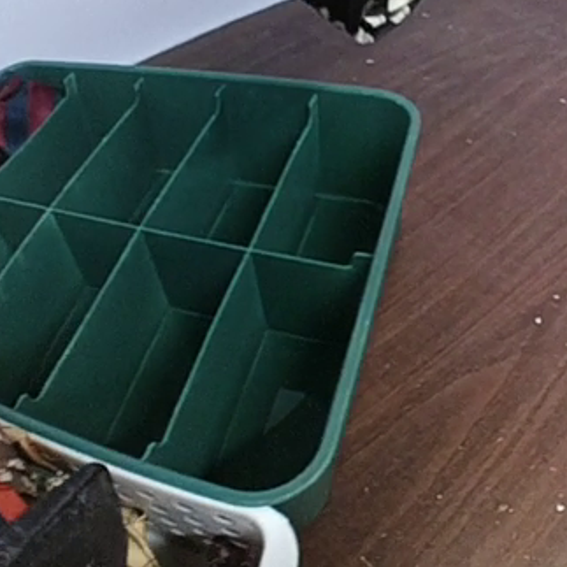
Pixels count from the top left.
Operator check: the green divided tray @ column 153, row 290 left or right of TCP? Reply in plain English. Left.
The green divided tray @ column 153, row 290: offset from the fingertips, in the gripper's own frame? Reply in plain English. Go 4.5 inches to the left, 3.1 inches down and 7.4 inches forward.
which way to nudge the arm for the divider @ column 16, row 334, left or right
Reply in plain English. Hmm, left.
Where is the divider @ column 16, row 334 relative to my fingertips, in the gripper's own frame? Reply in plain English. The fingertips will meet the divider @ column 16, row 334 after a gripper-frame move of 7.1 inches to the left, 3.3 inches down and 5.8 inches forward.
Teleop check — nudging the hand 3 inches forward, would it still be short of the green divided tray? yes
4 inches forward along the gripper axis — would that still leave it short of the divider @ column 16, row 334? yes
